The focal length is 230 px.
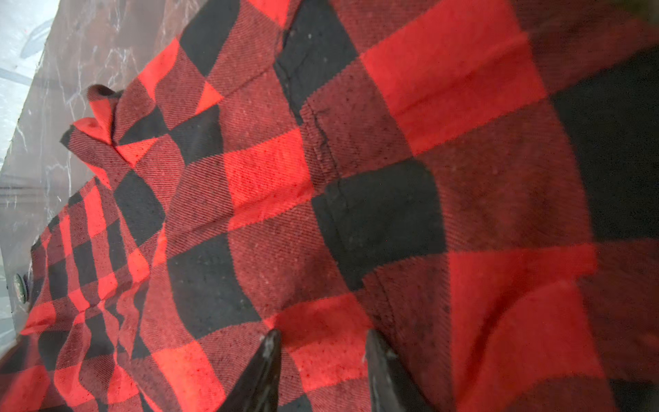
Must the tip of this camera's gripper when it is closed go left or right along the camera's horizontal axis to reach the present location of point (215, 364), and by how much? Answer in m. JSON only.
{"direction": "left", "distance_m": 0.048}

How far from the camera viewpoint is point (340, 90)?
85mm

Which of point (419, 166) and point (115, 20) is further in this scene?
point (115, 20)

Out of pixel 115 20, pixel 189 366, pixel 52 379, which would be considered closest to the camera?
pixel 189 366

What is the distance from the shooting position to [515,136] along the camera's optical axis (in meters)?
0.065

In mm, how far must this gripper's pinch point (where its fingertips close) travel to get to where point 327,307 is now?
16

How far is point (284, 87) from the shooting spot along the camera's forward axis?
3.77 inches

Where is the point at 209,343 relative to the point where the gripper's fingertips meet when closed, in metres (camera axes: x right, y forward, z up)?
(-0.050, 0.012, -0.008)

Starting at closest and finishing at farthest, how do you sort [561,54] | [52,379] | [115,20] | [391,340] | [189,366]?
[561,54] < [391,340] < [189,366] < [115,20] < [52,379]

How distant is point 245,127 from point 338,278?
7.7 centimetres

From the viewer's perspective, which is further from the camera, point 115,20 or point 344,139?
point 115,20

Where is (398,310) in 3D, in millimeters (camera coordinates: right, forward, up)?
(26, 78, -32)

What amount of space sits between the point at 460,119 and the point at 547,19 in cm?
2.8

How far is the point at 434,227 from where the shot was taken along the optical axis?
6.7cm

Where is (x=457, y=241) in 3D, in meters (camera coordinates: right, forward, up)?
(0.038, 0.064, -0.009)

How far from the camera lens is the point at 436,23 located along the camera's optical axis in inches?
2.73

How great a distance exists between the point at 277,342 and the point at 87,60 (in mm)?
298

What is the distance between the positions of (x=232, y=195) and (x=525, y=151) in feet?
0.348

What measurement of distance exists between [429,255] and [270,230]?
0.183 feet

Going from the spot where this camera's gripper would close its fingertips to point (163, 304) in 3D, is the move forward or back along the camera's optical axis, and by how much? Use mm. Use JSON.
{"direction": "forward", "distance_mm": 19}

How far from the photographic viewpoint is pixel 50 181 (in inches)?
11.52

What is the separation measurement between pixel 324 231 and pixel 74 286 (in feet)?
1.080

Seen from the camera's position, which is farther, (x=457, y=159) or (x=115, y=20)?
(x=115, y=20)

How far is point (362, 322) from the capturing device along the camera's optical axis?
0.088m

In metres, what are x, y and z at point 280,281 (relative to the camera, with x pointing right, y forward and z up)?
(-0.016, 0.090, -0.027)

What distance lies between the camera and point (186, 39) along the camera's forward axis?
0.400 feet

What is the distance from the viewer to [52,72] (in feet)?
0.862
